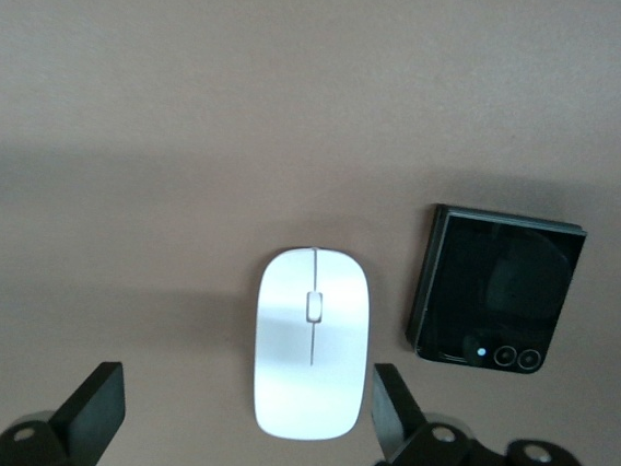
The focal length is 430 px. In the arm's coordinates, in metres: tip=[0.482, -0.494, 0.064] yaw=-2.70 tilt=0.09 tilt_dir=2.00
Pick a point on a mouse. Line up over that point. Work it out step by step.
Mouse: pixel (311, 342)
Spot straight below the gripper: (253, 335)
Error right in the image ≈ 0.028 m
Error up in the image ≈ -0.003 m
Image right, in the arm's axes = (cos(yaw), sin(yaw)) = (cos(-2.70), sin(-2.70)) = (-0.904, -0.427)
Image up, in the arm's axes = (-sin(yaw), cos(yaw)) = (0.427, -0.904)
Move = error right × image right + error up × image up = 0.028 × (-0.904, -0.427) + (-0.003) × (0.427, -0.904) = (-0.027, -0.009) m
New position = tip + move = (0.482, -0.494) + (-0.027, -0.009) = (0.455, -0.503) m
Distance to move = √((-0.027)² + (-0.009)²) = 0.028 m
Already lined up (within 0.02 m)? 0.028 ≥ 0.02, so no
